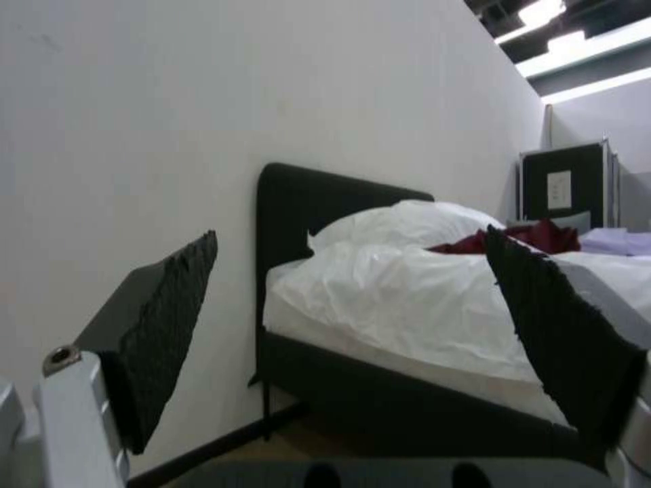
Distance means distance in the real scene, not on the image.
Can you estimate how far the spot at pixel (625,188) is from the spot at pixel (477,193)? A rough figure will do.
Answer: My estimate is 255 cm.
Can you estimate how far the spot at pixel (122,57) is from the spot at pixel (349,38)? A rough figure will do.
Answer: My estimate is 105 cm.
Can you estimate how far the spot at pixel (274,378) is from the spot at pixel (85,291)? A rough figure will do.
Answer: My estimate is 63 cm.
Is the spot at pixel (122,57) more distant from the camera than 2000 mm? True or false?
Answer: false
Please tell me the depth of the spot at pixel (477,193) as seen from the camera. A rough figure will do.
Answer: It's roughly 282 cm from the lens.
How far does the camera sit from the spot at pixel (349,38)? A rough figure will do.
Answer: Somewhere near 163 cm.
